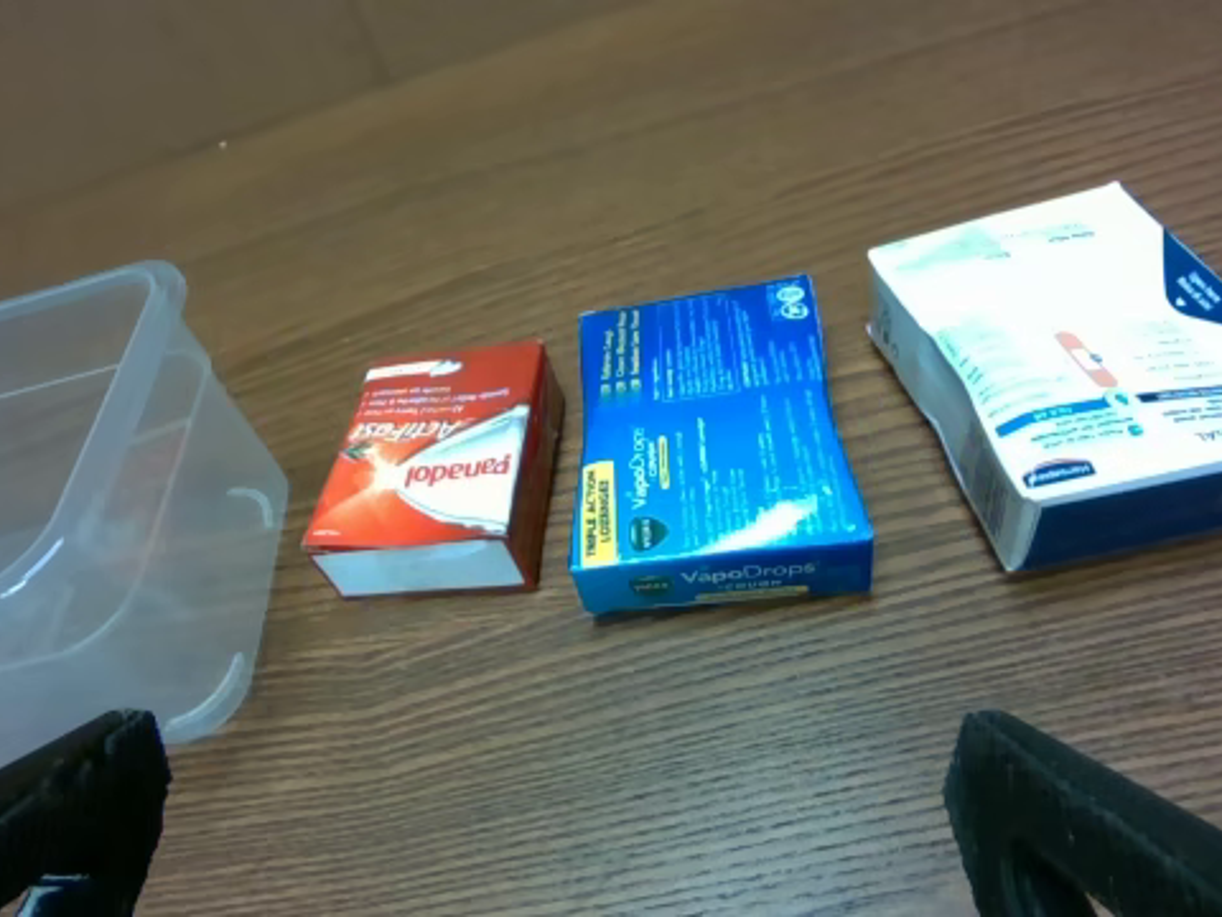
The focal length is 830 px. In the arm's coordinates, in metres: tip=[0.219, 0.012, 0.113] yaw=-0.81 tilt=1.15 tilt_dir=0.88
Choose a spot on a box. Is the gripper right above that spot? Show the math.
Box: pixel (1144, 424)
Where the gripper would land: below the picture
Gap right in the picture ≈ 0.130 m
Gap up in the picture ≈ 0.103 m
Picture right, in the arm's axes = (cos(yaw), sin(yaw)) = (cos(-0.81), sin(-0.81)) = (0.689, -0.724)
Picture up, in the arm's axes = (-sin(yaw), cos(yaw)) = (0.724, 0.689)
Move = gap right · picture right + gap up · picture up = 0.130 · (0.689, -0.724) + 0.103 · (0.724, 0.689) = (0.164, -0.023) m
New position = tip + move = (0.219, 0.012) + (0.164, -0.023) = (0.383, -0.011) m
Distance to move = √(0.164² + (-0.023)²) = 0.166 m
Lined up (within 0.02 m)? 0.166 ≥ 0.02, so no
